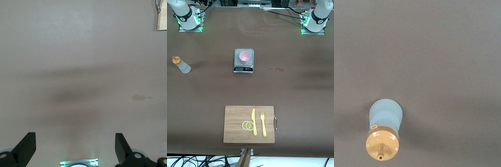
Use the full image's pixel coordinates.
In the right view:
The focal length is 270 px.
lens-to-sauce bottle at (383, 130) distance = 10.6 inches
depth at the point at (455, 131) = 23.3 inches
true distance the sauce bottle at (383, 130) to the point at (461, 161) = 15.3 inches
